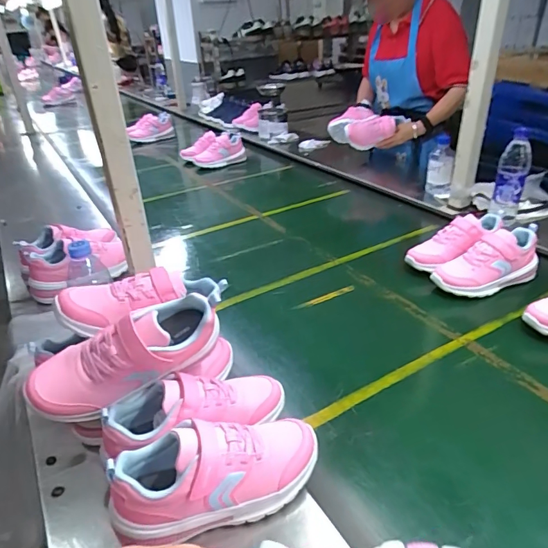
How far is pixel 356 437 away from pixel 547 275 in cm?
61.6

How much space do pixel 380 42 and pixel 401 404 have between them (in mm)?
1578

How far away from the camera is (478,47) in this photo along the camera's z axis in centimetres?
103.2

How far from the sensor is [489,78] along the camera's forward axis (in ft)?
3.59

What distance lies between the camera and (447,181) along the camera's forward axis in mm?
1317

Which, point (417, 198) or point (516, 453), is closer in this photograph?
point (516, 453)

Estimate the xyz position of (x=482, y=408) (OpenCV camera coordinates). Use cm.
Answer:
(30.2, 19.5, 63.3)

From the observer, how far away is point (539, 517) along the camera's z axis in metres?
0.50

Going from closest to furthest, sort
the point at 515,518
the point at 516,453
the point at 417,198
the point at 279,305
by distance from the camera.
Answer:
the point at 515,518
the point at 516,453
the point at 279,305
the point at 417,198

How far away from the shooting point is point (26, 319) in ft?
2.78

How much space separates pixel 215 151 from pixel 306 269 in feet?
3.28

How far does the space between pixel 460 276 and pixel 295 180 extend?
1006 mm

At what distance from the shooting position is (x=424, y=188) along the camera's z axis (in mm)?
1383

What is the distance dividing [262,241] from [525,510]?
2.724 feet

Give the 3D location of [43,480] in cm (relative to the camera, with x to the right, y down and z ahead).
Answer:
(-29.1, 26.0, 54.9)

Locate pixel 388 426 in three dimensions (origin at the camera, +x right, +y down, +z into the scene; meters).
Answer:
(0.163, 0.216, 0.619)

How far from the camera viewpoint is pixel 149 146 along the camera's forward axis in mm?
2266

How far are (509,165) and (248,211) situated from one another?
0.71 metres

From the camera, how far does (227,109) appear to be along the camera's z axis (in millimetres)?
2681

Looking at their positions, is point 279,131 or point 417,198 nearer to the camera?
point 417,198

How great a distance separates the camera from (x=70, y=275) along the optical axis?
2.787ft

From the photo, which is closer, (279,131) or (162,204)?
(162,204)

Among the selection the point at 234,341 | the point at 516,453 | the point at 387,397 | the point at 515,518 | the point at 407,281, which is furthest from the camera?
the point at 407,281
